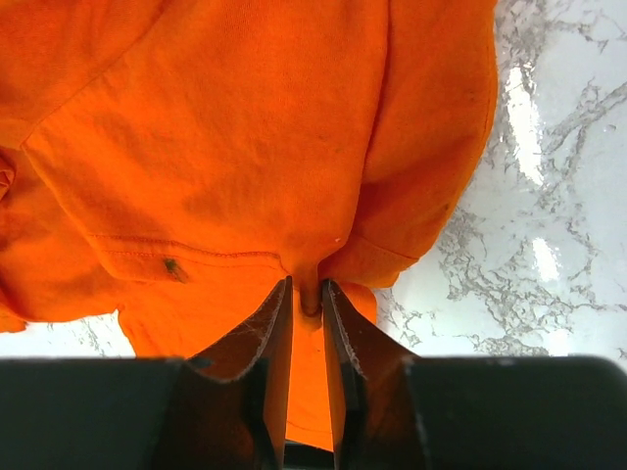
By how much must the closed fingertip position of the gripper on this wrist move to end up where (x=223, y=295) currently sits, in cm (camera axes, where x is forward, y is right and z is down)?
(5.1, -4.4, 1.0)

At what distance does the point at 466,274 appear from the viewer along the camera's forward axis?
0.160 meters

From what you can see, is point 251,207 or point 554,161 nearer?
point 554,161

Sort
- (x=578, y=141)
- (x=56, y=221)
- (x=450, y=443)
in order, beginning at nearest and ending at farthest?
(x=450, y=443)
(x=578, y=141)
(x=56, y=221)

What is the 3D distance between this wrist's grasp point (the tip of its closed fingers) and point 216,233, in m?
0.056

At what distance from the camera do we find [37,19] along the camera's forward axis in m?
0.165

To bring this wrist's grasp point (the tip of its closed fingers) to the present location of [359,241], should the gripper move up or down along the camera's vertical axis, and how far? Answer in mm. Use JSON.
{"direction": "up", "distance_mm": 19}

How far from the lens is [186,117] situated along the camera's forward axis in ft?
0.528

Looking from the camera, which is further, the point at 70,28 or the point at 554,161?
the point at 70,28

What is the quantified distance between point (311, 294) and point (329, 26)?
0.101 m

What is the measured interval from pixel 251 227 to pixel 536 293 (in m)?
0.122

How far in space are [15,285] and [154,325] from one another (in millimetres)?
113

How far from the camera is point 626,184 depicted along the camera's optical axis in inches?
5.06

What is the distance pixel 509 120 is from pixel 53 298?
282 millimetres

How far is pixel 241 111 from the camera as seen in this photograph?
15.2 cm

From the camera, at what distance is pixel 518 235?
14.7 centimetres

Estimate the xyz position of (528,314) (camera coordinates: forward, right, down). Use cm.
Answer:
(15.8, 9.0, 3.3)

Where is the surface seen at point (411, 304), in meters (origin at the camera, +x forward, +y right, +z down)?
(0.174, 0.045, 0.031)

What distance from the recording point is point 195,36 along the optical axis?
0.458ft

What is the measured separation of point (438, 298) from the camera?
16.8 cm

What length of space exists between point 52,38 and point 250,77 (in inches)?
3.79

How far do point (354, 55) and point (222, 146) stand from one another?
0.066m

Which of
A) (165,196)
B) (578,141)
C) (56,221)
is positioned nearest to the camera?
(578,141)

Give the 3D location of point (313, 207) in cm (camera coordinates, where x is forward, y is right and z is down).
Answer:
(15.1, 0.0, -1.1)

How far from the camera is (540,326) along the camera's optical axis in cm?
15.9

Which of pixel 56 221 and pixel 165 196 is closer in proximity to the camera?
pixel 165 196

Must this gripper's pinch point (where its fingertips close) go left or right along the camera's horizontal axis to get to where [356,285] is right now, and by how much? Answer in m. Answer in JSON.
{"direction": "right", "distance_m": 0.021}
